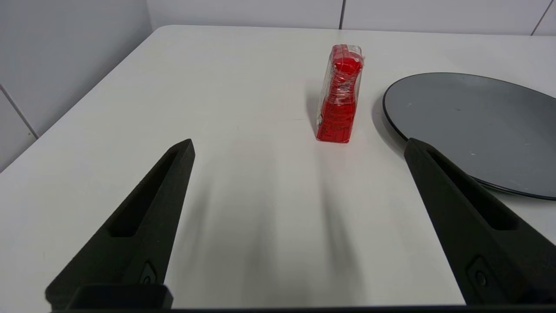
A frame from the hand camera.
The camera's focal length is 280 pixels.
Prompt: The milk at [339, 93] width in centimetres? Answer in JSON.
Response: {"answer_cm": 3.5}

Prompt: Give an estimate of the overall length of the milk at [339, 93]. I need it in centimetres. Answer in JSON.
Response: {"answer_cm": 9.6}

